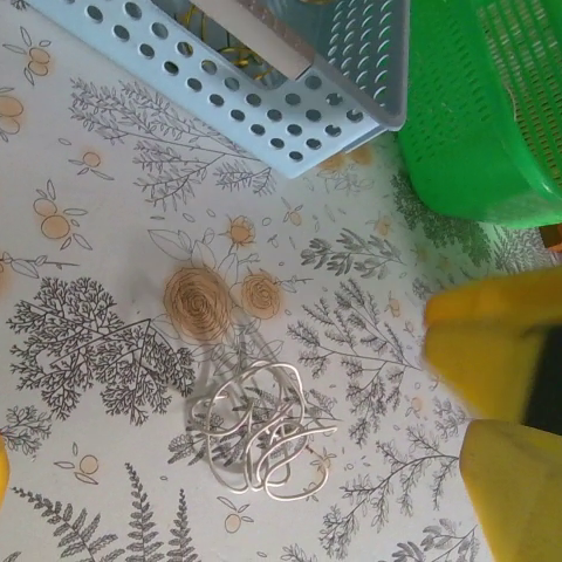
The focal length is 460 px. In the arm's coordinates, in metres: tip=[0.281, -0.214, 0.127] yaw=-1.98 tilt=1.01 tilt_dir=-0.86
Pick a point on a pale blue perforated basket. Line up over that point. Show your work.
Pale blue perforated basket: pixel (345, 100)
Spot straight below the gripper: (73, 465)
Offset right in the picture ~ 0.092 m
Offset up in the picture ~ 0.168 m
Picture right, in the arm's axes = (cos(yaw), sin(yaw)) = (cos(-1.98), sin(-1.98)) = (-0.398, -0.917)
Picture up, in the arm's axes = (-sin(yaw), cos(yaw)) = (0.917, -0.398)
Move = offset right * picture right + offset up * picture up = 0.092 * (-0.398, -0.917) + 0.168 * (0.917, -0.398) = (0.117, -0.151) m
New position = tip + move = (0.281, -0.214) + (0.117, -0.151) = (0.398, -0.365) m
Length of the move = sqrt(0.117**2 + (-0.151)**2) = 0.191 m
Lined up before the move (within 0.02 m)? 0.191 >= 0.02, so no
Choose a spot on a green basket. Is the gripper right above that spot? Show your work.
Green basket: pixel (497, 137)
Spot straight below the gripper: (73, 465)
Offset right in the picture ~ 0.226 m
Offset up in the picture ~ 0.200 m
Picture right, in the arm's axes = (cos(yaw), sin(yaw)) = (cos(-1.98), sin(-1.98)) = (-0.398, -0.917)
Picture up, in the arm's axes = (-sin(yaw), cos(yaw)) = (0.917, -0.398)
Move = offset right * picture right + offset up * picture up = 0.226 * (-0.398, -0.917) + 0.200 * (0.917, -0.398) = (0.093, -0.287) m
New position = tip + move = (0.281, -0.214) + (0.093, -0.287) = (0.374, -0.501) m
Length of the move = sqrt(0.093**2 + (-0.287)**2) = 0.302 m
Lined up (within 0.02 m)? 0.302 >= 0.02, so no
